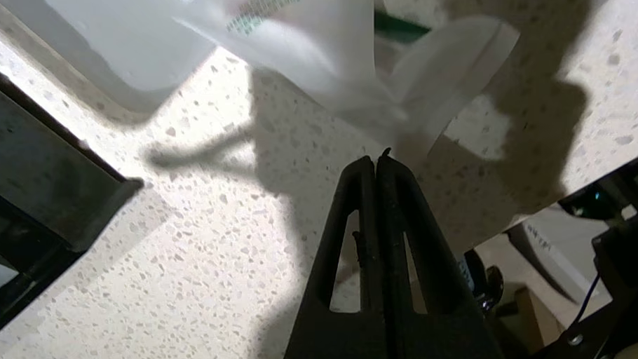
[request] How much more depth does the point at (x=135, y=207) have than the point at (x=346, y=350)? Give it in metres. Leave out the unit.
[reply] 0.137
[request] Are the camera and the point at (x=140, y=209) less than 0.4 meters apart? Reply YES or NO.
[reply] YES
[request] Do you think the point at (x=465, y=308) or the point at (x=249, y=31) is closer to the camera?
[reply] point at (x=465, y=308)
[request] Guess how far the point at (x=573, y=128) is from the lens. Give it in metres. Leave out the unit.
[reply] 0.158
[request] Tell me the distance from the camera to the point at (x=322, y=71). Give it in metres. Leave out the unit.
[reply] 0.153
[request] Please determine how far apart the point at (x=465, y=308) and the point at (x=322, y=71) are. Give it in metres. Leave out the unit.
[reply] 0.096
